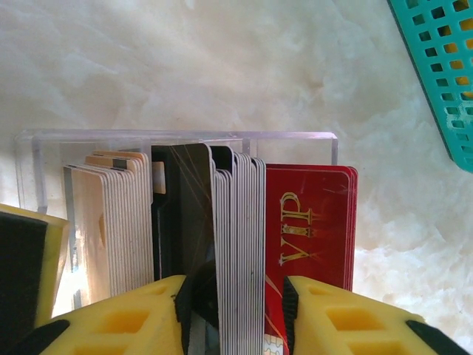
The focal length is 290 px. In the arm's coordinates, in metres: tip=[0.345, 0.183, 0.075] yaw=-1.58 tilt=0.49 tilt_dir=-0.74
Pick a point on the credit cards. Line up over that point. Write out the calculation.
Credit cards: at (236, 244)
Where the gripper would land: (238, 290)
Offset right in the image: about -0.001 m
Offset up in the image: about 0.017 m
Image right, in the arm's axes = (cos(yaw), sin(yaw)) = (cos(-1.58), sin(-1.58)) = (-0.009, -1.000)
Image up, in the arm's axes = (-sin(yaw), cos(yaw)) = (1.000, -0.009)
Move = offset right * image right + offset up * image up = -0.001 * (-0.009, -1.000) + 0.017 * (1.000, -0.009) = (0.017, 0.001) m
New position = tip + move = (0.345, 0.183) + (0.017, 0.001) = (0.362, 0.184) m
Distance to move = sqrt(0.017^2 + 0.001^2) = 0.017 m
Lined up before the move (within 0.02 m)? 0.017 < 0.02, so yes
